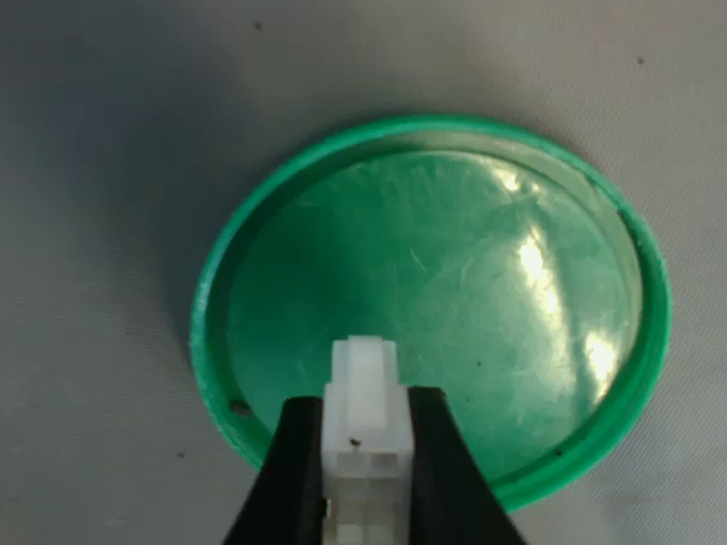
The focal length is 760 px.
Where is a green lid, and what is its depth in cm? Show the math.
Position in the image: (451, 283)
Edges: (206, 265), (667, 345)
Size in pixels = sqrt((667 - 206)^2 + (345 - 265)^2) = 468 px
Physical size ≈ 8.7 cm
Depth = focal length * physical size / size in pixels = 760 * 8.7 / 468 = 14.1 cm
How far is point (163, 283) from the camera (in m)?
0.143
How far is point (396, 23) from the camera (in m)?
0.125
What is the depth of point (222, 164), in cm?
13.4
